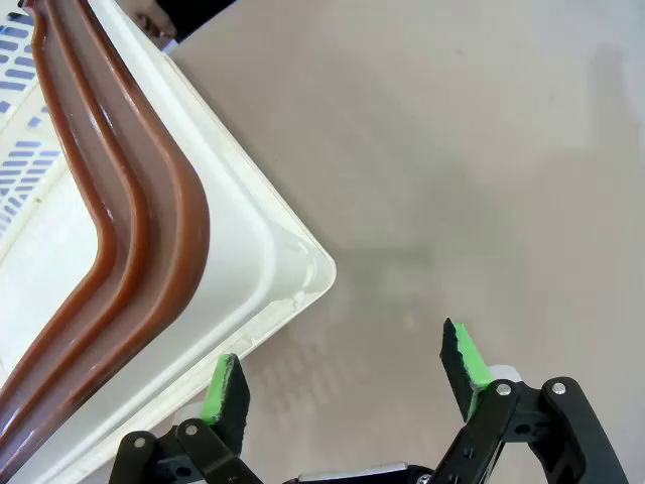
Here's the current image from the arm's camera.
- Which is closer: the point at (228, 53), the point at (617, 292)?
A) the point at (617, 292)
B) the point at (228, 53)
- A) the point at (617, 292)
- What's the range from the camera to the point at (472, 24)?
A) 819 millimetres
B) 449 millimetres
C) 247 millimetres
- C) 247 millimetres
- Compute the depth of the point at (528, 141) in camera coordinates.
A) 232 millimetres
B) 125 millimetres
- A) 232 millimetres
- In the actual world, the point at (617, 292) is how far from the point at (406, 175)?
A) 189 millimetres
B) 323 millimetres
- A) 189 millimetres
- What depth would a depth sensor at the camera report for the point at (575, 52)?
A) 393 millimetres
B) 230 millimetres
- B) 230 millimetres
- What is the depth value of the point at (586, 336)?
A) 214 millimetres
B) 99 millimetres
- A) 214 millimetres
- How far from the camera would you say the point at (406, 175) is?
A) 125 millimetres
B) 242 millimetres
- B) 242 millimetres
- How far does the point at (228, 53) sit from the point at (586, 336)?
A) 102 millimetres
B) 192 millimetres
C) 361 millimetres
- C) 361 millimetres
